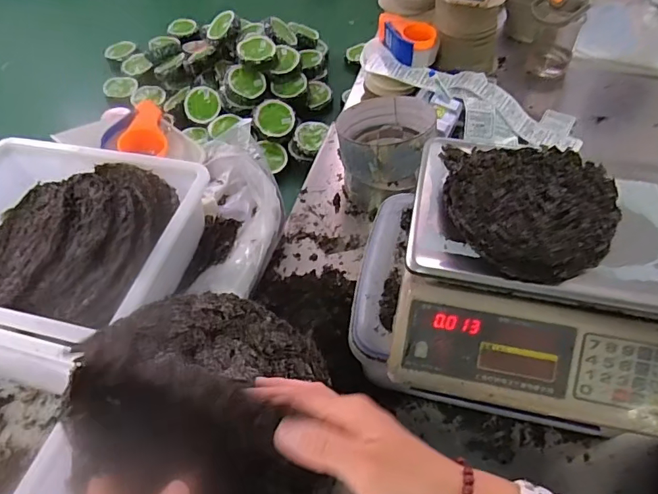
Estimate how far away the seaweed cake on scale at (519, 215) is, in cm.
56.3
